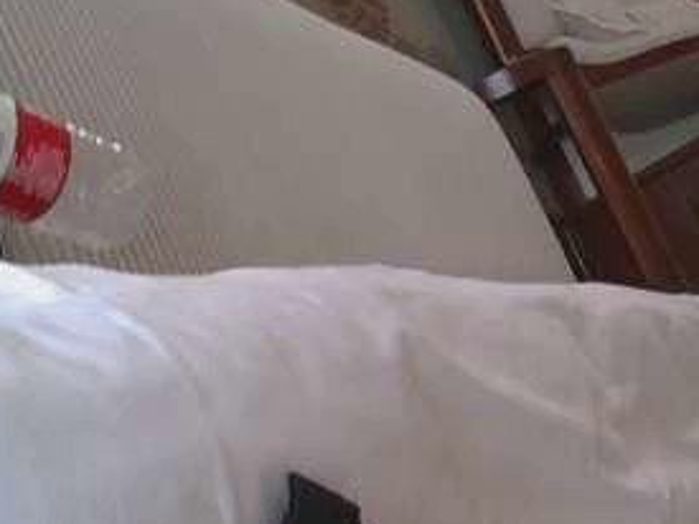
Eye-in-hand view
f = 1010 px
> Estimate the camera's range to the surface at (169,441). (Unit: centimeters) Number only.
31.3
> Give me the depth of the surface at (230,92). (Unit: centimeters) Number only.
95.6
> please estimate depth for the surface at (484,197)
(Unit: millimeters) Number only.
1434
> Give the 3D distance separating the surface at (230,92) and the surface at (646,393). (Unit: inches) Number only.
18.4
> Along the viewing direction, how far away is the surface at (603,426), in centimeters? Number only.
72.2
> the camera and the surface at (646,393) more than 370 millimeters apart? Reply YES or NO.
YES
